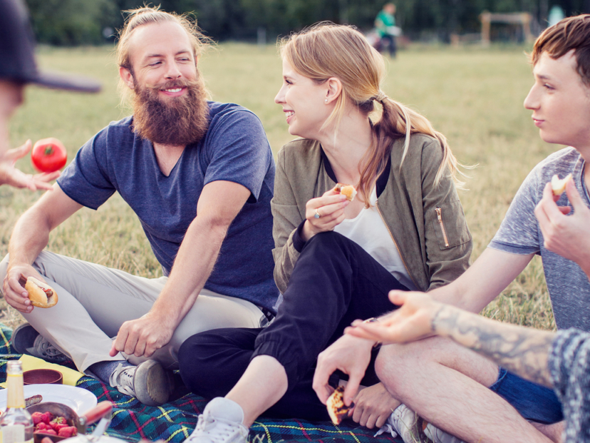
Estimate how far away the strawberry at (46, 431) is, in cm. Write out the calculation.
Edges: (35, 430), (57, 434)
True size ≈ 7.7 cm
Size in pixels = √((57 - 35)² + (434 - 430)²) = 22 px
Focal length ≈ 610 px
Depth = focal length × true size / size in pixels = 610 × 7.7 / 22 = 213.5 cm
